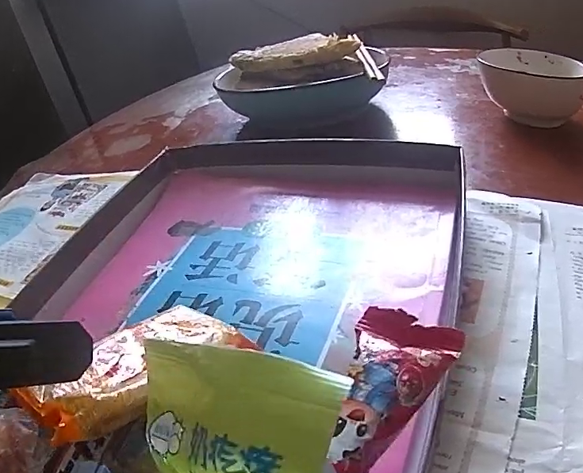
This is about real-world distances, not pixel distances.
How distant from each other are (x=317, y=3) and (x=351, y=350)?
1270mm

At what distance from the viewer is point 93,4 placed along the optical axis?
3.142 ft

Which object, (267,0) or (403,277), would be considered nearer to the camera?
(403,277)

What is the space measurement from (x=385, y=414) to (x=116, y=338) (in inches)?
4.31

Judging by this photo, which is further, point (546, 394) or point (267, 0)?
point (267, 0)

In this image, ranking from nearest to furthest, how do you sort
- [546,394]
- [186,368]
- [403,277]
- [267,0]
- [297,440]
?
[297,440], [186,368], [546,394], [403,277], [267,0]

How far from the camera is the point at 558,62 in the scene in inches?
16.92

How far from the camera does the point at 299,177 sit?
1.132ft

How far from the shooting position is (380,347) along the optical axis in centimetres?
15.4

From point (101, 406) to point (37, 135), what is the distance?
3.106 ft

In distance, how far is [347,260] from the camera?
263mm

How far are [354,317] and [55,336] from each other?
0.460 feet

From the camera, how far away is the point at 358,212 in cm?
30.0

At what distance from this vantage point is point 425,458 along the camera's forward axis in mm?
138

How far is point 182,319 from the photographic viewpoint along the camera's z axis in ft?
0.665

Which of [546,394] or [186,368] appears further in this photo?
[546,394]

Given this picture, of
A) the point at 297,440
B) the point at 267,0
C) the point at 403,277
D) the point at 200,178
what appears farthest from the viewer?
the point at 267,0

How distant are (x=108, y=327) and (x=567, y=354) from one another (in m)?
0.237

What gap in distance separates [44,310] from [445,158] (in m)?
0.265

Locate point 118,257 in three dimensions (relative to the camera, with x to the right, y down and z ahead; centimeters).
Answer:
(-11.3, 1.2, 30.6)

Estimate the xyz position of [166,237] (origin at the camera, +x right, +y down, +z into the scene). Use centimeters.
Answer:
(-8.2, -0.1, 31.6)

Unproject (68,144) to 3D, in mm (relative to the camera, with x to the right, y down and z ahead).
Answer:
(-301, -141, 625)

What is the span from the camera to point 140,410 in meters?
0.155
